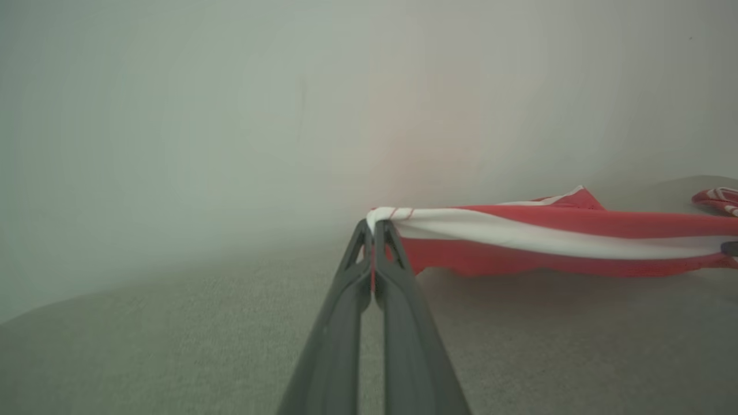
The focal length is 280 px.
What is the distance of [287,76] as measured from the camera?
329 millimetres

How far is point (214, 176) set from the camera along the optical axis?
0.363 metres

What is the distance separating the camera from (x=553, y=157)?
491 millimetres

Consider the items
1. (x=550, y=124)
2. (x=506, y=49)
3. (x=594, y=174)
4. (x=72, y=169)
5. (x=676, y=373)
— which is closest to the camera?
(x=676, y=373)

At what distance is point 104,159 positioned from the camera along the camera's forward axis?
12.61 inches

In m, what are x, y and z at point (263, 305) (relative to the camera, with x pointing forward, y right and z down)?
(0.249, -0.095, 0.076)

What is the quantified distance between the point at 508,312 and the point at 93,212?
0.492 metres

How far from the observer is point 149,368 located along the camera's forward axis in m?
0.198

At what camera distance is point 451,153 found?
0.436 m

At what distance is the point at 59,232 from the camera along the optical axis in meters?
0.345

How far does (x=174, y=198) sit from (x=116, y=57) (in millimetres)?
165

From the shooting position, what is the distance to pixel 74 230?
13.74 inches

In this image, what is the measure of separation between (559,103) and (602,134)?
0.132 m

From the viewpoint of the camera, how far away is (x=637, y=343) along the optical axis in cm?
20.9

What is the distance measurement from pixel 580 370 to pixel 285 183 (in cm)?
36.7

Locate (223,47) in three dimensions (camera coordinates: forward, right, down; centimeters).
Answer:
(29.9, -16.1, -18.8)

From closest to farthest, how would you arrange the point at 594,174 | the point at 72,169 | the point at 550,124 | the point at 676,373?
the point at 676,373 < the point at 72,169 < the point at 550,124 < the point at 594,174

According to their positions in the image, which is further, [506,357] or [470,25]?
[470,25]

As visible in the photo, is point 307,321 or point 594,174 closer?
point 307,321

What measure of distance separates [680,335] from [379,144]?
14.21 inches

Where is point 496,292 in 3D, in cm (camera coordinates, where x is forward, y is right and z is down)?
(25.7, 11.4, 6.6)

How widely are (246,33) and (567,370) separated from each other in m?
0.424

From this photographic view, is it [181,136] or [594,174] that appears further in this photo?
[594,174]
